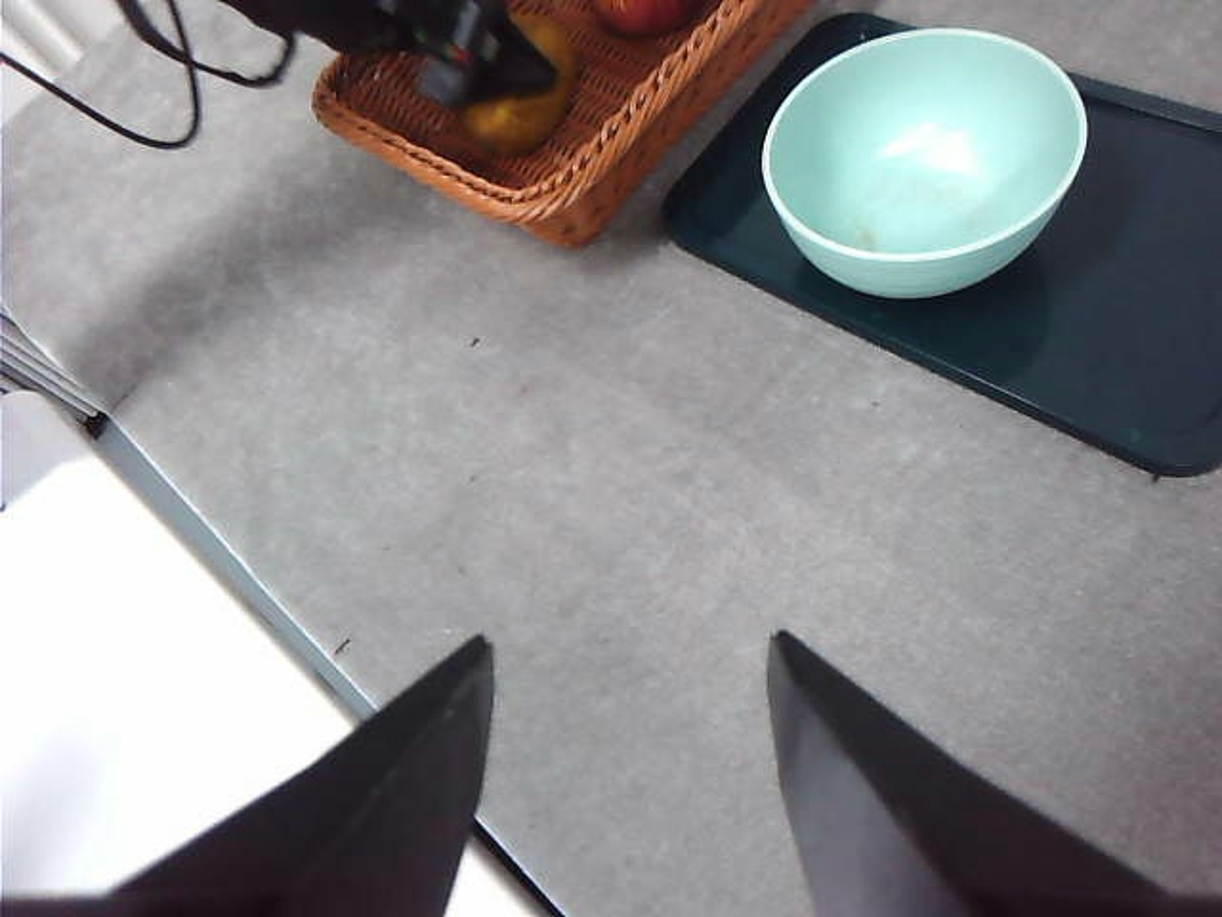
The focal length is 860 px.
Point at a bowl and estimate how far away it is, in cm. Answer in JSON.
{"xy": [927, 161], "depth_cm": 39.5}
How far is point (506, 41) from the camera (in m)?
0.409
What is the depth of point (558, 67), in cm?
43.9
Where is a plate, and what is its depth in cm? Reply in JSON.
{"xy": [1127, 344], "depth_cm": 33.7}
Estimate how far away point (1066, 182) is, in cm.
31.1
